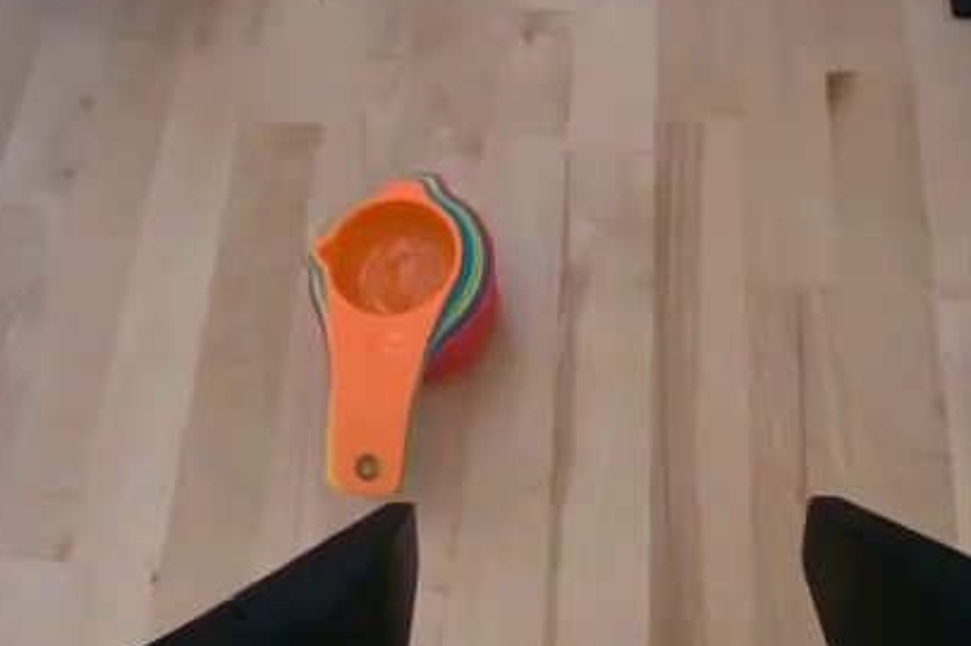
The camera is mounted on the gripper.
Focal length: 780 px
fingertip-to-orange top handle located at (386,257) displacement: Left 8.2 cm / up 0.0 cm / forward 25.4 cm.
